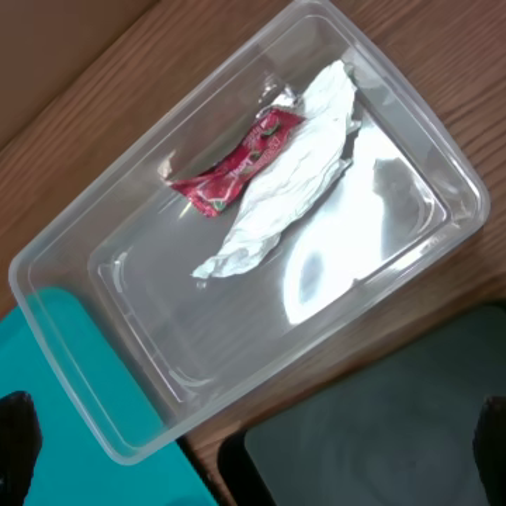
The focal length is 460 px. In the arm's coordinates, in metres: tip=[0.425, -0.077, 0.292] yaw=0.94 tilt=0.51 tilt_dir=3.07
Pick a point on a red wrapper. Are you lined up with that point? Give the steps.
Red wrapper: pixel (212, 189)
Going straight down, the gripper lands at: (356, 292)
Offset right in the picture ≈ -0.120 m
Offset up in the picture ≈ 0.087 m
Picture right, in the arm's axes = (cos(yaw), sin(yaw)) = (cos(0.94), sin(0.94)) = (0.590, 0.808)
Picture up, in the arm's axes = (-sin(yaw), cos(yaw)) = (-0.808, 0.590)
Move = offset right × picture right + offset up × picture up = -0.120 × (0.590, 0.808) + 0.087 × (-0.808, 0.590) = (-0.141, -0.046) m
Target = tip + move = (0.425, -0.077) + (-0.141, -0.046) = (0.284, -0.123) m
Distance to move = √((-0.141)² + (-0.046)²) = 0.148 m
Lined up (within 0.02 m)? 0.148 ≥ 0.02, so no
